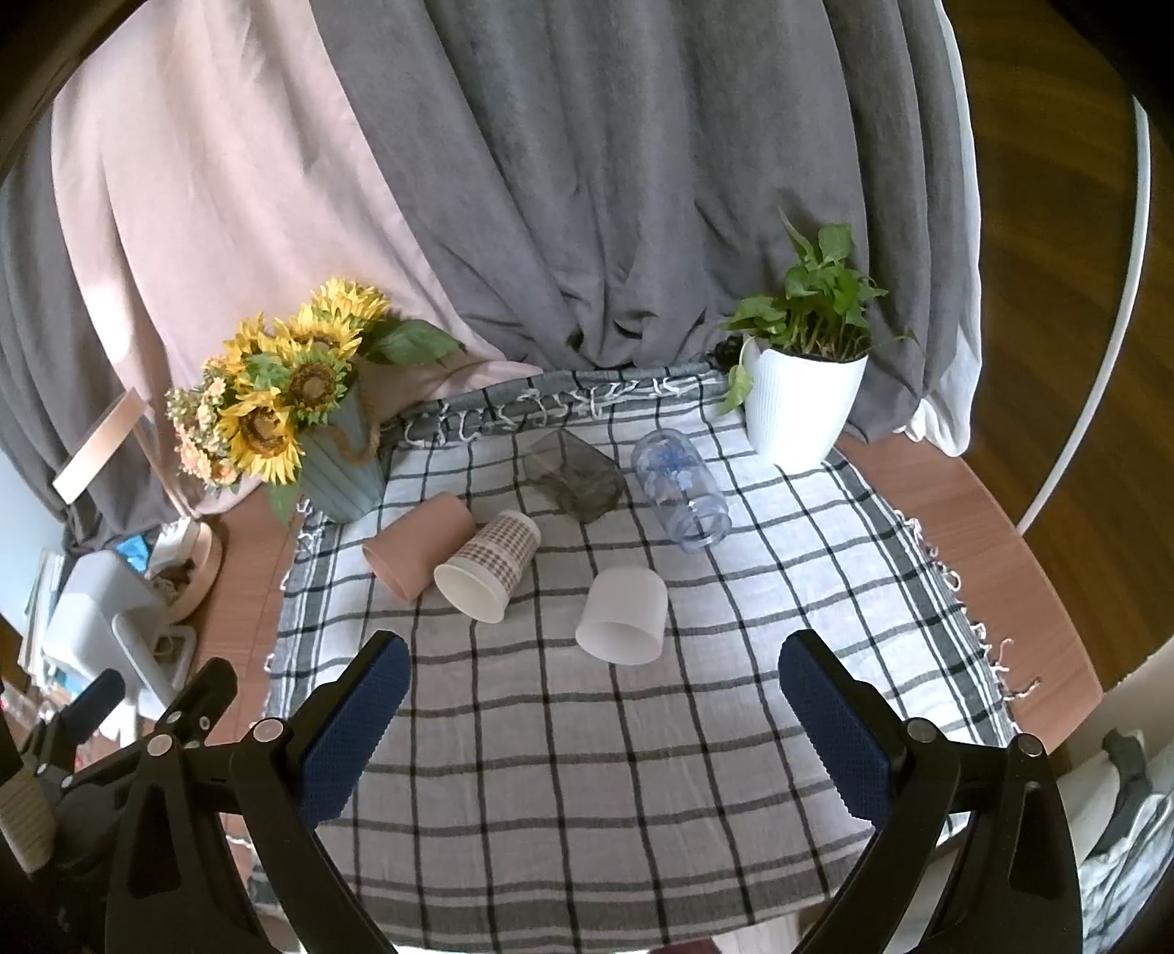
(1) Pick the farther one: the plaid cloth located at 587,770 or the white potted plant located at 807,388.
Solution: The white potted plant.
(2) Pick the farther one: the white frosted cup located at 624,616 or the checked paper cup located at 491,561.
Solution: The checked paper cup.
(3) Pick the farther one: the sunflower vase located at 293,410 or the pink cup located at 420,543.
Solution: The pink cup.
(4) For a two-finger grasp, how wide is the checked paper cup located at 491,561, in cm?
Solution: 6.0 centimetres.
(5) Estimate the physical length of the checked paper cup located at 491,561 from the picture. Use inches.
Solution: 4.2 inches.
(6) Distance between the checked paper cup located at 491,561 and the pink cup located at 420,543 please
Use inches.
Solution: 3.3 inches.
